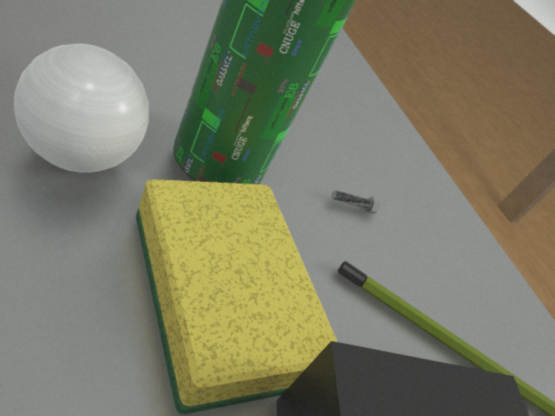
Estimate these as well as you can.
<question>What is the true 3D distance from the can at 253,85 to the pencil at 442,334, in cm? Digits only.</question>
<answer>15.4</answer>
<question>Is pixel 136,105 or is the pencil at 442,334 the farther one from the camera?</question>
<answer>pencil at 442,334</answer>
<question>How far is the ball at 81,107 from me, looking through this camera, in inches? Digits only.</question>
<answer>7.9</answer>
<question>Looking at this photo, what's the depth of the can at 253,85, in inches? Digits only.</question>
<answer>8.6</answer>
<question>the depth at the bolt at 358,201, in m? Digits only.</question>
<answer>0.302</answer>
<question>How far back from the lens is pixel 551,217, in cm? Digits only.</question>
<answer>205.9</answer>
